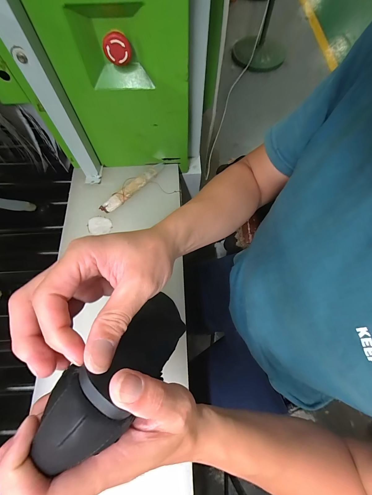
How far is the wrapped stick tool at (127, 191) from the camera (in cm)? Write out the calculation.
Opposite edges: (102, 211), (160, 163)
Physical size parallel to the image plane ≈ 16.0 cm
Size in the image = √((160 − 102)² + (211 − 163)²) = 75 px
Focal length ≈ 230 px
Distance from the camera = focal length × physical size / size in the image = 230 × 16.0 / 75 = 49.1 cm
